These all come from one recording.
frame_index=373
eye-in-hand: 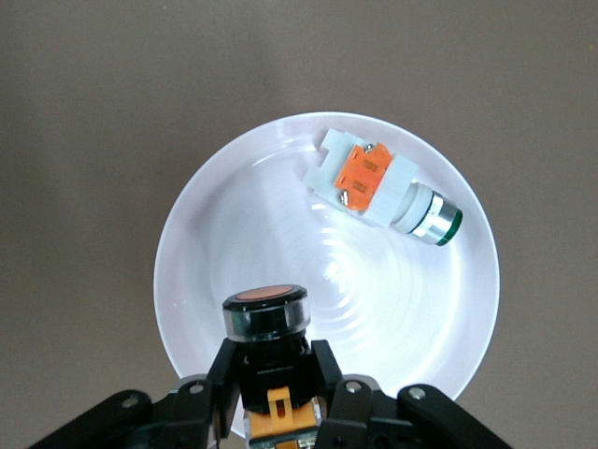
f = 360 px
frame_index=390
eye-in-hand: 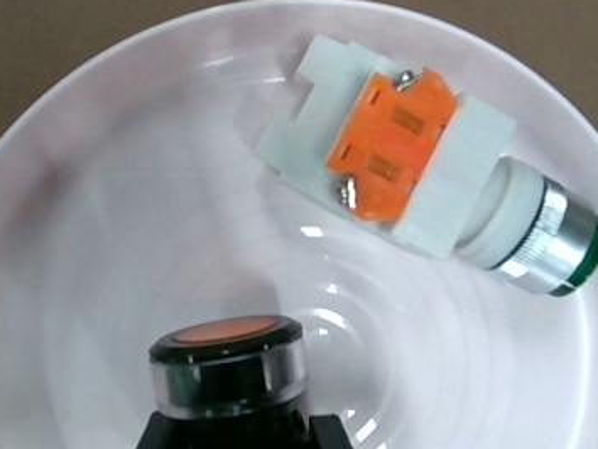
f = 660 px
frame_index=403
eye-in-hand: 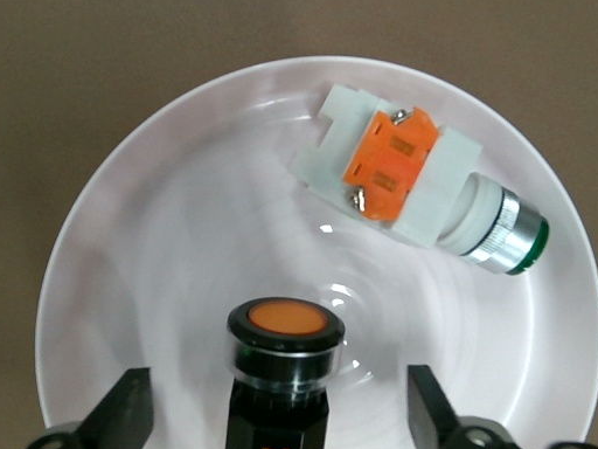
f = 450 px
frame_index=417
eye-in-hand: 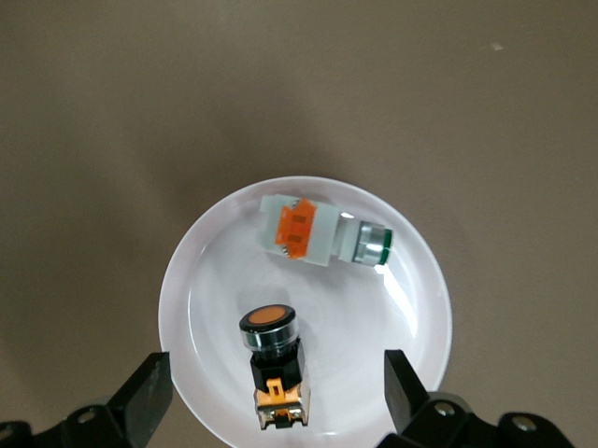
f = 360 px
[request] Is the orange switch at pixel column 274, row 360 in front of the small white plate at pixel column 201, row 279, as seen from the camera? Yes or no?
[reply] Yes.
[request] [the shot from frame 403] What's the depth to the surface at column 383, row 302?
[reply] Roughly 6.4 in from the viewpoint.
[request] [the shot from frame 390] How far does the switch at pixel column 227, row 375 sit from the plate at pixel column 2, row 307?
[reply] Somewhere around 2.4 in.
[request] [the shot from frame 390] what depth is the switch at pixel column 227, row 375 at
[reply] The switch at pixel column 227, row 375 sits about 5.3 in away.
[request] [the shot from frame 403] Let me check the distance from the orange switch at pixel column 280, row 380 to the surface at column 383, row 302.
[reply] Estimated: 2.2 in.
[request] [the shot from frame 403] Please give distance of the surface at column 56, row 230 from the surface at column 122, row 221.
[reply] 1.0 in
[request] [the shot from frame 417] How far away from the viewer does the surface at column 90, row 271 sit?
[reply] Looks like 10.1 in.
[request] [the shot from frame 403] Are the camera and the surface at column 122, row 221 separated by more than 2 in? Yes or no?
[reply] Yes.
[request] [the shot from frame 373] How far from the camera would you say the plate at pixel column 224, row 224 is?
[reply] About 8.0 in from the camera.
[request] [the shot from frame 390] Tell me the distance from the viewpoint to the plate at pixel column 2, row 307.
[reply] About 6.2 in from the camera.
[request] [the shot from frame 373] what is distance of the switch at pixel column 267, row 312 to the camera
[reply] Close to 5.3 in.
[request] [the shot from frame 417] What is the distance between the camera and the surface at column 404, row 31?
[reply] The surface at column 404, row 31 sits about 9.2 in away.
